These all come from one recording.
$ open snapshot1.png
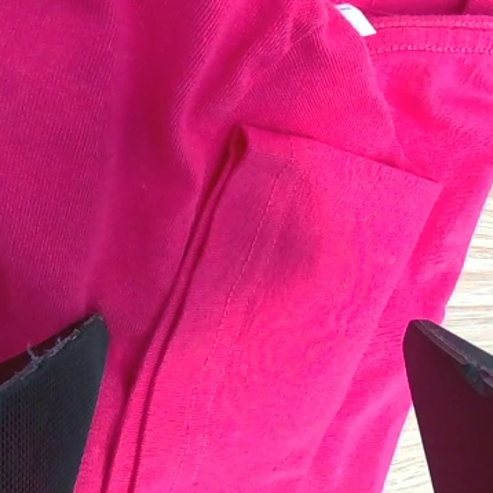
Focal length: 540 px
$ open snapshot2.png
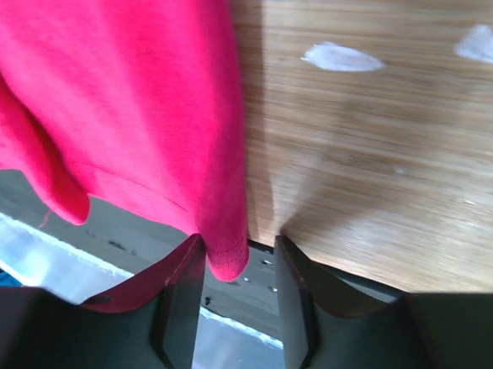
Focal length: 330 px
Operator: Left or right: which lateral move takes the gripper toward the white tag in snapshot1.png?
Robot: right
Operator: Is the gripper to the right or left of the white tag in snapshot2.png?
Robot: left
